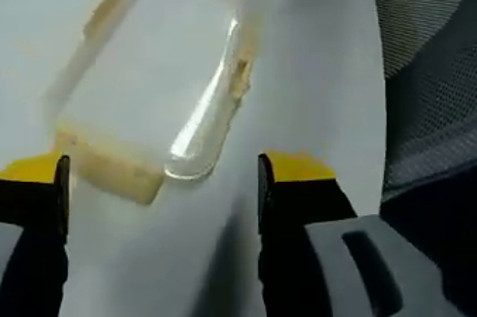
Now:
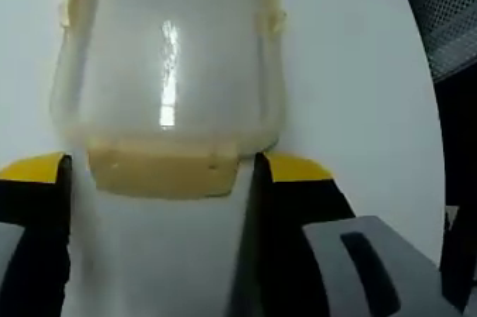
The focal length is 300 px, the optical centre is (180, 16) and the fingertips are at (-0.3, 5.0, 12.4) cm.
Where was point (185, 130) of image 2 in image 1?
[130, 140]
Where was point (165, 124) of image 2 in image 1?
[119, 132]
